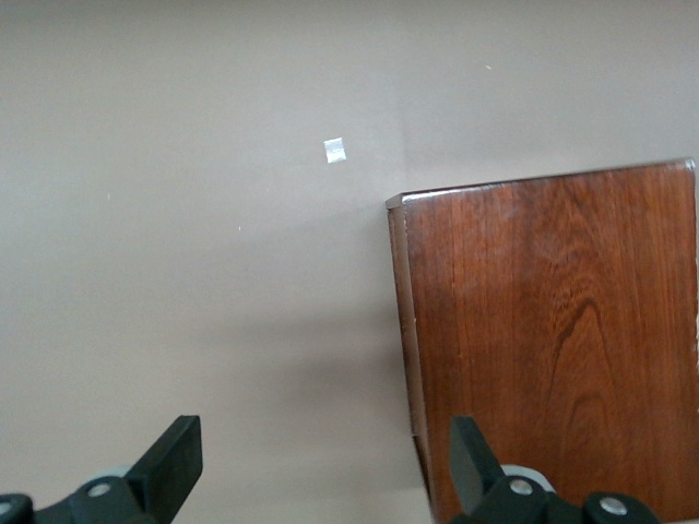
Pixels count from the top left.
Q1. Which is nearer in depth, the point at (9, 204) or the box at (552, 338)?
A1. box at (552, 338)

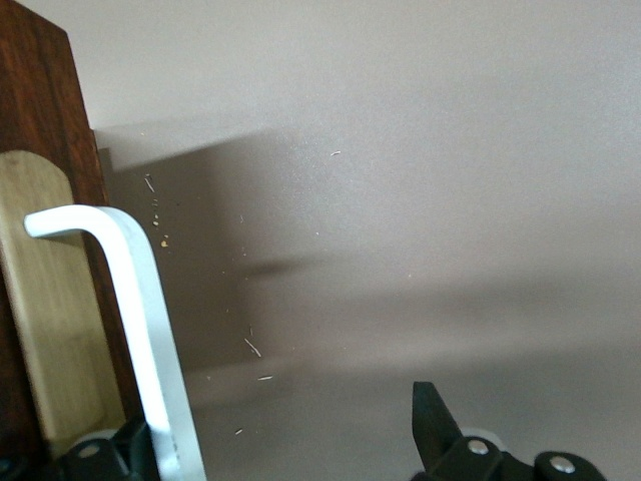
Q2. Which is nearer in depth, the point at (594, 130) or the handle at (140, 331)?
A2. handle at (140, 331)

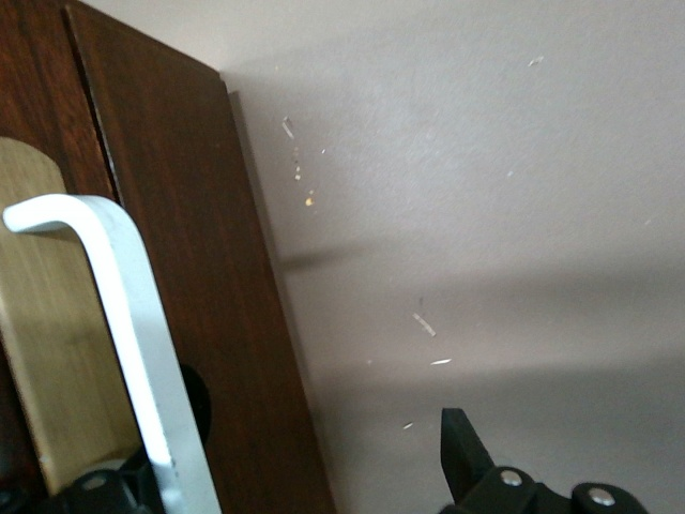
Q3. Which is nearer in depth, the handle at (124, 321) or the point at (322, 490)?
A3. handle at (124, 321)

